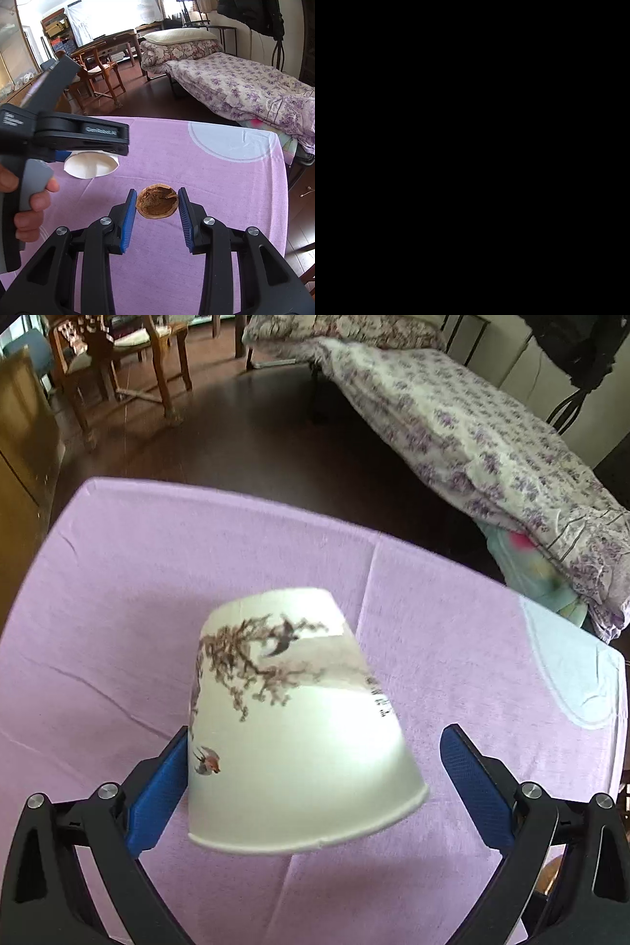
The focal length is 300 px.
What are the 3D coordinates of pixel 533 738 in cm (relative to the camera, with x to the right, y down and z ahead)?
(12.6, 6.1, 13.0)

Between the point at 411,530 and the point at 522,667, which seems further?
the point at 411,530

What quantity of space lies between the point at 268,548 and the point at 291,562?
15 millimetres

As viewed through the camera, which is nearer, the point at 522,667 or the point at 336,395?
the point at 522,667

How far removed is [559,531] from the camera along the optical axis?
37.7cm

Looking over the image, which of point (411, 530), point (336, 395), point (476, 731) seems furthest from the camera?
point (336, 395)

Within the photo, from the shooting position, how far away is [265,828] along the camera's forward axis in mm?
68

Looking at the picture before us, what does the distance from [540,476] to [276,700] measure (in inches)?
33.73

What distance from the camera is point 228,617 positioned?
101 mm

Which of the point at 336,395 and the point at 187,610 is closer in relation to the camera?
the point at 187,610

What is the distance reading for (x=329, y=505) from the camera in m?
0.79

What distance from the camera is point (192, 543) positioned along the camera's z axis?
0.482 feet

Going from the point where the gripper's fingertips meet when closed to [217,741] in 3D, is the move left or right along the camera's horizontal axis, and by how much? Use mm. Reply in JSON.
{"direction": "left", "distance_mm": 32}

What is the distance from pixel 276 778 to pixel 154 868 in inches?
3.84

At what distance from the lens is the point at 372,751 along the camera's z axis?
0.277ft

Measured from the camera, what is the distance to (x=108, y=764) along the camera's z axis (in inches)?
4.15

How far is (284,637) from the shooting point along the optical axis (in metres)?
0.10

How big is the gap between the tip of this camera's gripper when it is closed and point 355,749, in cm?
4.8

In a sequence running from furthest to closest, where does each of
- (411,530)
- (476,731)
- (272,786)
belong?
(411,530), (476,731), (272,786)

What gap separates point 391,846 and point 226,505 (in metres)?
0.20

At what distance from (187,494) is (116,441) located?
126.4cm

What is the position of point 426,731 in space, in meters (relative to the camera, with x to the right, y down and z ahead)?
(0.052, 0.047, 0.126)

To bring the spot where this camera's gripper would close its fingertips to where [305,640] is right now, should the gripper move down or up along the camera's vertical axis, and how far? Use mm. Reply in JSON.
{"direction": "up", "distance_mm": 38}

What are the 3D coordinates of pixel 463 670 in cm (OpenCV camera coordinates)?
(7.6, 2.0, 13.9)

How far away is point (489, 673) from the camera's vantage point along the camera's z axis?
0.14 m

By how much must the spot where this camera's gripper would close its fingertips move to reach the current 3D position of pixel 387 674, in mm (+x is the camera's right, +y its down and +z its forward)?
(31, -21, 5)

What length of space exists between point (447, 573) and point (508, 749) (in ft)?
0.34
